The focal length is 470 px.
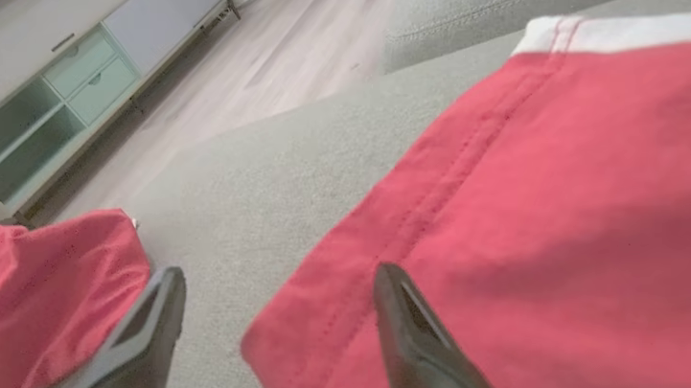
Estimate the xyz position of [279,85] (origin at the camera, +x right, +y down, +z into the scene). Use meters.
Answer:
(-0.238, -0.382, 1.707)

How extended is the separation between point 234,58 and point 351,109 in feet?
7.120

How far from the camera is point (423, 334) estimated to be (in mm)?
88

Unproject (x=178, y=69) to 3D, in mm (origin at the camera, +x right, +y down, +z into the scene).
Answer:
(-1035, -776, 2903)

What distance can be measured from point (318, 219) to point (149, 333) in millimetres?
187

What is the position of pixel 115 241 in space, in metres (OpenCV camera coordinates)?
(-0.159, 0.032, 0.306)

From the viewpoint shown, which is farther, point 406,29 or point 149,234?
point 406,29

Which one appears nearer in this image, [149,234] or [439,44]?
[149,234]

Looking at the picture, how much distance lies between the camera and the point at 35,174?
190.2 centimetres

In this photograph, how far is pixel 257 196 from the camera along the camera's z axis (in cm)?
32.8

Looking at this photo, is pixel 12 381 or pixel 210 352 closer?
pixel 210 352

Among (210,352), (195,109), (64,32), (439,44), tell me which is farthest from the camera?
(64,32)

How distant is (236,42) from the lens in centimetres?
263.2

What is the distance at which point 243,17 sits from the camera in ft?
9.946

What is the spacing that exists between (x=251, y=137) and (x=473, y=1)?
0.875 ft

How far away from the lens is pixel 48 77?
1950 mm

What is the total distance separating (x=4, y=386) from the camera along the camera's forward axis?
0.822ft

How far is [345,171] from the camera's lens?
11.57 inches

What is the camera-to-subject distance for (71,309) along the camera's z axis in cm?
27.3

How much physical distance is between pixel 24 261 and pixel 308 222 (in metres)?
0.169

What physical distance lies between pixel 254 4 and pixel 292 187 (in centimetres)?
319.9

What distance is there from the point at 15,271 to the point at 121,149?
214.3 centimetres

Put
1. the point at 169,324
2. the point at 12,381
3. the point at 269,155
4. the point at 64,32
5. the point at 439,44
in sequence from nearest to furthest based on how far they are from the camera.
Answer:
the point at 169,324 < the point at 12,381 < the point at 269,155 < the point at 439,44 < the point at 64,32
